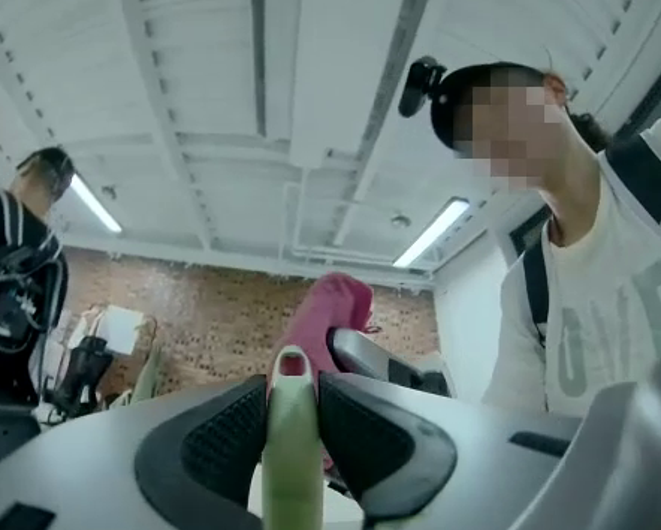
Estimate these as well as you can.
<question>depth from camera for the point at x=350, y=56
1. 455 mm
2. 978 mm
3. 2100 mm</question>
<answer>2. 978 mm</answer>
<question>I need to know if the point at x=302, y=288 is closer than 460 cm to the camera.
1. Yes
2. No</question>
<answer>1. Yes</answer>
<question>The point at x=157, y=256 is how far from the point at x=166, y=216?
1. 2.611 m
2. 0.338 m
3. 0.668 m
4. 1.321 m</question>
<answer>3. 0.668 m</answer>
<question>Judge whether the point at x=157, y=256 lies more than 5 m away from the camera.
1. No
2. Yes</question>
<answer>1. No</answer>
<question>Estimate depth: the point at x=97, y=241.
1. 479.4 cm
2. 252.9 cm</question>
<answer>2. 252.9 cm</answer>
